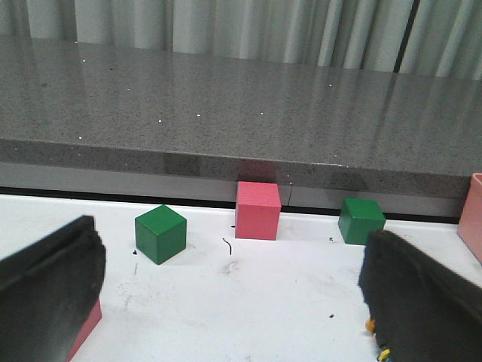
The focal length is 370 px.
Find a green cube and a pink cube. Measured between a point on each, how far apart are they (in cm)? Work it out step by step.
Green cube: at (361, 220), depth ~ 51.9 cm
Pink cube: at (257, 210), depth ~ 50.2 cm
Gap across the image ~ 14.8 cm
Depth gap = 51.9 - 50.2 = 1.7 cm
Total distance = sqrt(gap across the image**2 + depth gap**2) = sqrt(14.8**2 + 1.7**2) = 14.9 cm
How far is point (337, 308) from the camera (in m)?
0.436
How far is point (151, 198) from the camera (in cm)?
58.6
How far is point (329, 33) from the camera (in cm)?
107.5
